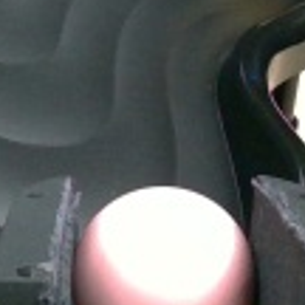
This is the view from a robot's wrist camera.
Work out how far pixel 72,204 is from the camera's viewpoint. Approximately 0.104 m.
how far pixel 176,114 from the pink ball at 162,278 Approximately 0.114 m.
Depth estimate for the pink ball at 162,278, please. Approximately 0.090 m.
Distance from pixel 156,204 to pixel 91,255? Approximately 0.014 m.
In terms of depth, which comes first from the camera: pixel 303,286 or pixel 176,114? Pixel 303,286.
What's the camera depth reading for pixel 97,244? Approximately 0.095 m.
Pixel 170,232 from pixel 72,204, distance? Approximately 0.019 m.
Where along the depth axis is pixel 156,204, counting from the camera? Approximately 0.100 m.
